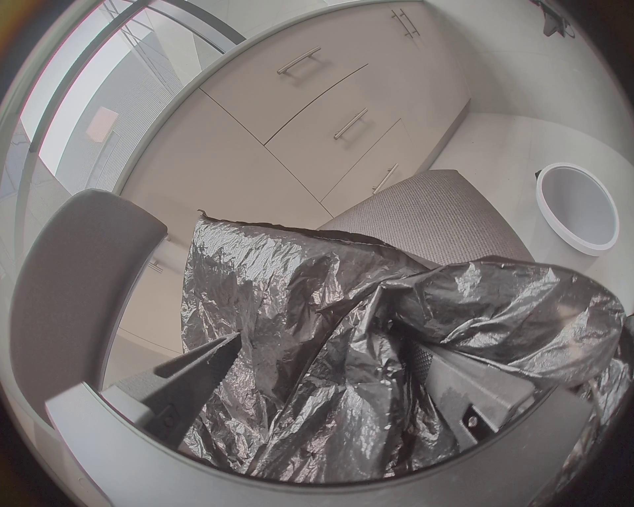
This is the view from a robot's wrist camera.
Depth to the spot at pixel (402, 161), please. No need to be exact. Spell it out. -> Twenty-two inches.
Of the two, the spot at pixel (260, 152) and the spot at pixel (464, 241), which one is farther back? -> The spot at pixel (260, 152).
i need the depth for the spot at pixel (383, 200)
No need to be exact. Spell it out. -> Six inches.
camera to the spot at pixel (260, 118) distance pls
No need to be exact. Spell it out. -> Thirteen inches.
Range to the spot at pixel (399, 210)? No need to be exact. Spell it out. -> Six inches.
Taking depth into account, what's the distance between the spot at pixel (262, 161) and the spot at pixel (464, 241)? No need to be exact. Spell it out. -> Seventeen inches.
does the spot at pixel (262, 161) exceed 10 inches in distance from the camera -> Yes.
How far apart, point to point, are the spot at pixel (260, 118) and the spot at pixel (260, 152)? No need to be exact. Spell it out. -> Three inches.
